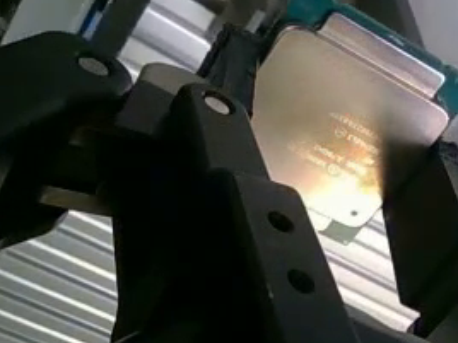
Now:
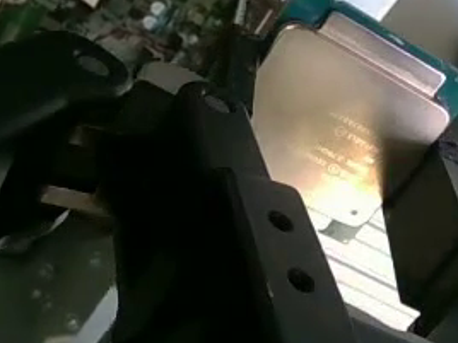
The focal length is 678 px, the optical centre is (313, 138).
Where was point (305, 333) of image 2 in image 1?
on the gripper
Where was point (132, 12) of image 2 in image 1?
out of view
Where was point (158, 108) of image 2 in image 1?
on the gripper
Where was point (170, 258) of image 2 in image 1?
on the gripper
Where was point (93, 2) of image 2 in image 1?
out of view
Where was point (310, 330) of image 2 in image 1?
on the gripper
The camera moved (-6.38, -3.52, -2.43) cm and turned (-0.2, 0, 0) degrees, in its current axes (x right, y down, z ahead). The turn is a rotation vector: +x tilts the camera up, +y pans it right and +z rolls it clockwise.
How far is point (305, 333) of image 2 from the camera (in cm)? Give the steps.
In image 1: it moves with the camera, so can't triangulate
Depth ≈ 7.1 cm
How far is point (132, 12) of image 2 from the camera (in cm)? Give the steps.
In image 1: out of view, so can't triangulate
Depth ≈ 35.8 cm
